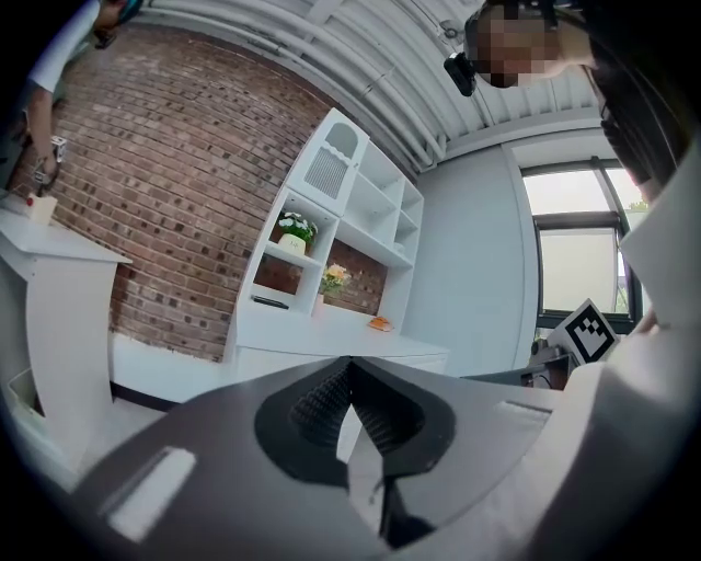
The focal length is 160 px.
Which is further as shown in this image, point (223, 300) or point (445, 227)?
point (445, 227)

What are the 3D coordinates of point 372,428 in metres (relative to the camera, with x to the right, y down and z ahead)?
(0.013, 0.083, 0.070)

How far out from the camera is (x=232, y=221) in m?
0.74

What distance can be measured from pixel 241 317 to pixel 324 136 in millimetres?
905

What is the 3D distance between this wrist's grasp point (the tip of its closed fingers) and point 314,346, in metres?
0.28

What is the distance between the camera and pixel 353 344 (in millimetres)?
478

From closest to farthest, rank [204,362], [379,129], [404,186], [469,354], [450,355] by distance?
[204,362], [469,354], [450,355], [404,186], [379,129]

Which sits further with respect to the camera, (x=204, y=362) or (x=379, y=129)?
(x=379, y=129)

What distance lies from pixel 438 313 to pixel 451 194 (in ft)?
3.99

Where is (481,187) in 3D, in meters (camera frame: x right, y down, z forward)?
(1.241, -0.839, 1.204)

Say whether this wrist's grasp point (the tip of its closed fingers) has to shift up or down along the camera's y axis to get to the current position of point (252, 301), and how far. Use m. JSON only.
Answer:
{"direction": "down", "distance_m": 0.047}

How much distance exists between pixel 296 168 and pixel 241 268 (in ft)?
1.89

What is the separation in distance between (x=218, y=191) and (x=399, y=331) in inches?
55.43

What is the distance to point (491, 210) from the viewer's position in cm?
110.2

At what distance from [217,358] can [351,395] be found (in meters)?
1.01

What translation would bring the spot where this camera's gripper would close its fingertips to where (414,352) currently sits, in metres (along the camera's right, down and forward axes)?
(0.251, 0.250, 0.494)

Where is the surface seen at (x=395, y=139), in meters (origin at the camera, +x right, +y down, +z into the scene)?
(0.461, -1.373, 1.343)

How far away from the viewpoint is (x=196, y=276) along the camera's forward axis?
2.122ft

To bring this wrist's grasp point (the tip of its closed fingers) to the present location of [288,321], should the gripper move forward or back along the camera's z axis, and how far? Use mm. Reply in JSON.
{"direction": "forward", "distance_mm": 398}

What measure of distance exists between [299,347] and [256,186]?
92.6cm

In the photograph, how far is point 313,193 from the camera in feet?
2.25

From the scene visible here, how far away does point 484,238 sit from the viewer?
1108mm

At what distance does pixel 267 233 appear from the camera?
0.59 meters

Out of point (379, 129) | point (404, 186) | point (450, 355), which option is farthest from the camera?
point (379, 129)

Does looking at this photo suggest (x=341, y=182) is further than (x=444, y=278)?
No

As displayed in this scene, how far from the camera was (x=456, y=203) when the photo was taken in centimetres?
138.1

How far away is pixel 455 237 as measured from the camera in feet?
4.31
